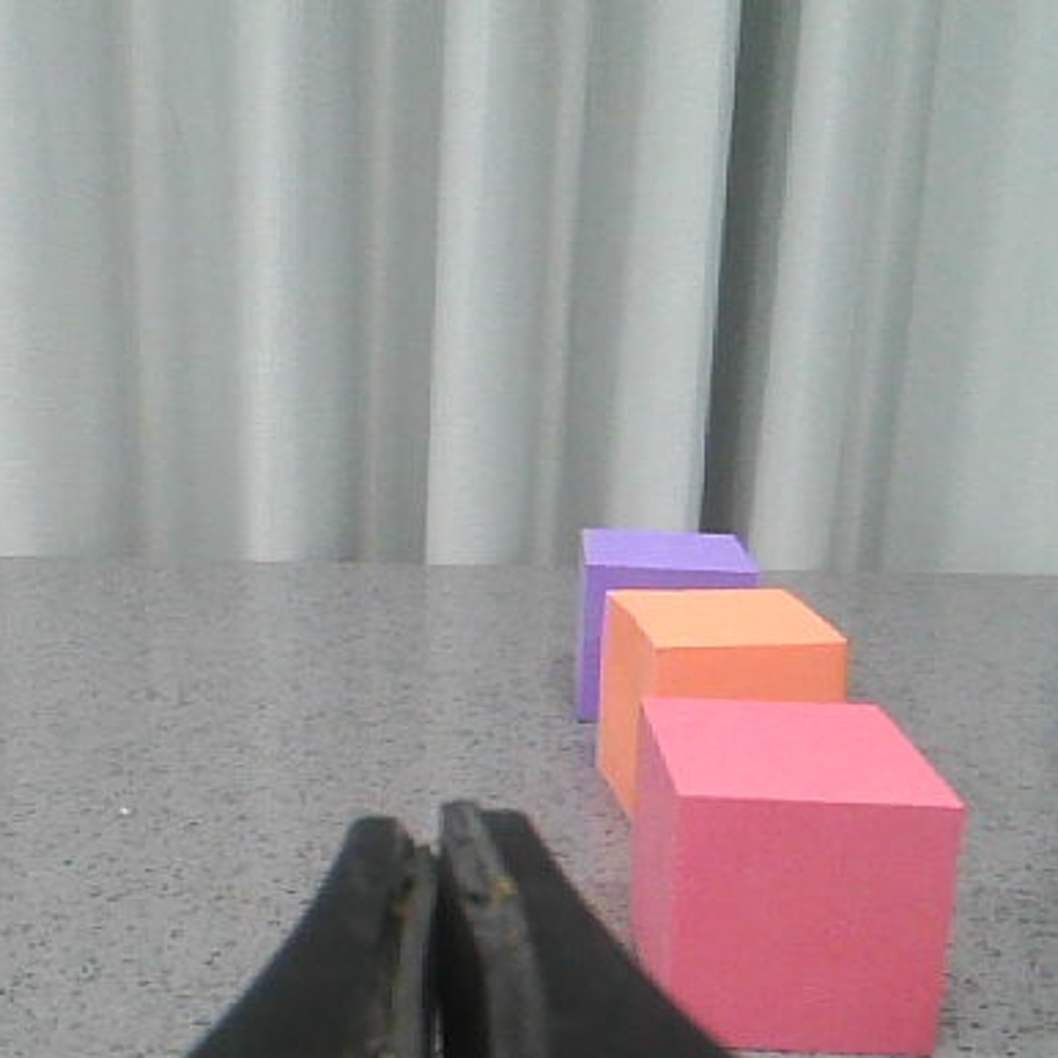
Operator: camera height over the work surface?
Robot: 17.5 centimetres.
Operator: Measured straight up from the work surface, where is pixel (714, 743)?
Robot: 6.0 centimetres.
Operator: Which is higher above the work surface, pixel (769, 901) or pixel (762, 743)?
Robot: Pixel (762, 743).
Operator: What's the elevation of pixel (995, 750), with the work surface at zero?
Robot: 0.0 centimetres.
